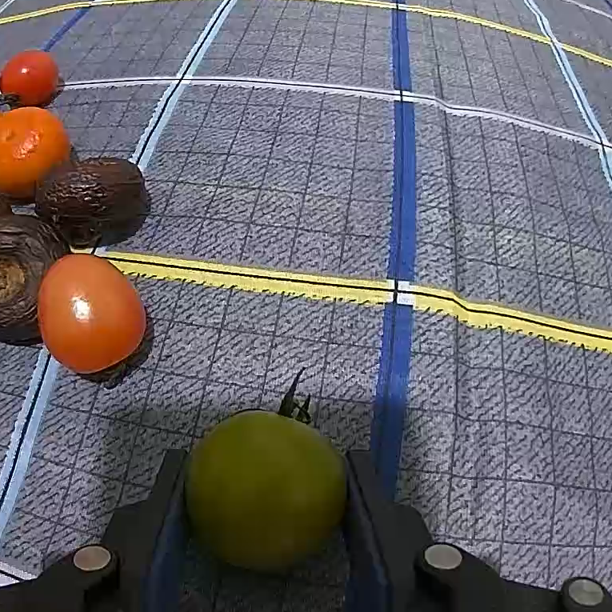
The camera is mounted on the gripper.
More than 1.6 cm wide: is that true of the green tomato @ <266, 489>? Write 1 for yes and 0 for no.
1
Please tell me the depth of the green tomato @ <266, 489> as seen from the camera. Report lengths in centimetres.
Looks like 9.5 cm.
